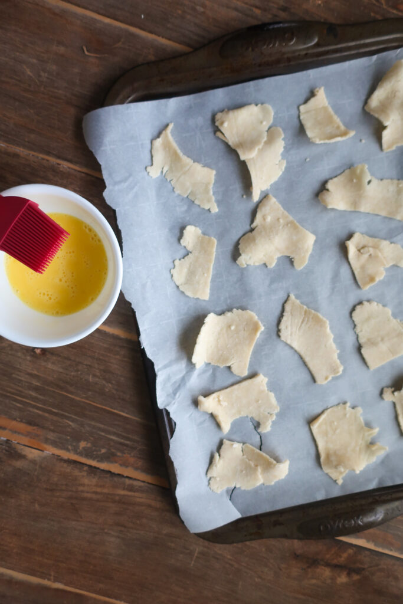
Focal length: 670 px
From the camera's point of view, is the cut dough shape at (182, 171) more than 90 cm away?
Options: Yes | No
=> No
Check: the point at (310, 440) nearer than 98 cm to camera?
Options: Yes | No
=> Yes
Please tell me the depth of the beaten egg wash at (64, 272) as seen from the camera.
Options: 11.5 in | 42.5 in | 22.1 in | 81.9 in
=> 22.1 in
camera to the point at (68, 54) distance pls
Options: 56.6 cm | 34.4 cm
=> 56.6 cm
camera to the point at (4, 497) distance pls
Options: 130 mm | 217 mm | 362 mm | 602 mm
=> 602 mm
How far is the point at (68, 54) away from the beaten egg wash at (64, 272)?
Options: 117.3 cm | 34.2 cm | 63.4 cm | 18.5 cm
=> 18.5 cm
